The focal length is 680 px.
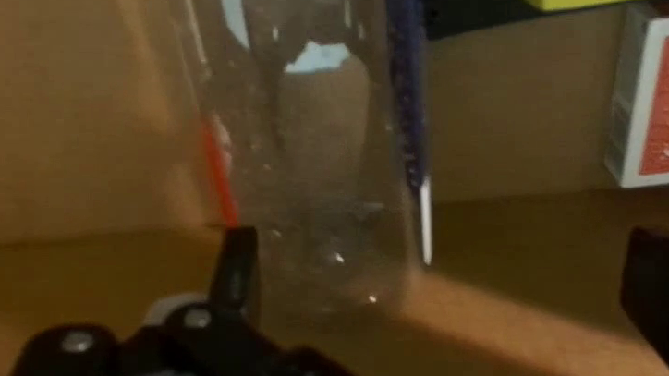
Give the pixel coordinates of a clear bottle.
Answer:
[315, 120]

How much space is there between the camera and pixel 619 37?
232 millimetres

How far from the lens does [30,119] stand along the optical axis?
234 mm

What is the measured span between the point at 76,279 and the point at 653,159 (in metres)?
0.212

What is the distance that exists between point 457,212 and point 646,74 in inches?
3.21

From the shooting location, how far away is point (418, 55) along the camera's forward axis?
182 millimetres

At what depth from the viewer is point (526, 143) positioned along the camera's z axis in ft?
0.834

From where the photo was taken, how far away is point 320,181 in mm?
196

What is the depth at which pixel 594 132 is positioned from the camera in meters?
0.253

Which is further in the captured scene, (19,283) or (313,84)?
(19,283)

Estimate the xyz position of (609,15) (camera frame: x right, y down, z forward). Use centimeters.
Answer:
(9.1, -5.7, 22.6)

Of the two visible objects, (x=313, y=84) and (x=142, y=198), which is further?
(x=142, y=198)

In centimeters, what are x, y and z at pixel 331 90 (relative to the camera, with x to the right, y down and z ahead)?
(-0.1, -2.5, 17.7)

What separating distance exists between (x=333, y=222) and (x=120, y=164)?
0.294ft

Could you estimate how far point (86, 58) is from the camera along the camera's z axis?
0.733ft

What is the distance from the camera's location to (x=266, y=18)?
16.4 centimetres

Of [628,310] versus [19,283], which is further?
[19,283]

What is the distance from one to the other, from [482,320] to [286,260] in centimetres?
6.6
